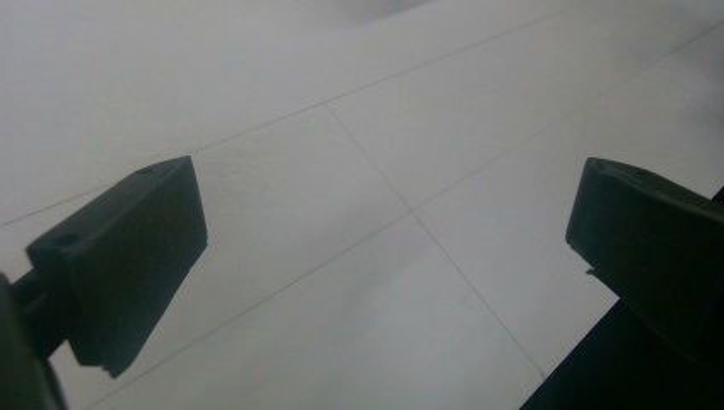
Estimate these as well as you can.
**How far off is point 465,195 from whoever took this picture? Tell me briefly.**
Roughly 0.23m from the viewpoint.

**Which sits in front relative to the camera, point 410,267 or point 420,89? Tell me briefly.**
Point 410,267 is closer to the camera.

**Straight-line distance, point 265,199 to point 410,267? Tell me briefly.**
It's about 0.09m.

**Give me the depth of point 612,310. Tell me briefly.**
Point 612,310 sits about 0.21m away.

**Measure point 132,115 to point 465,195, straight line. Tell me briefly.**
Close to 0.20m.

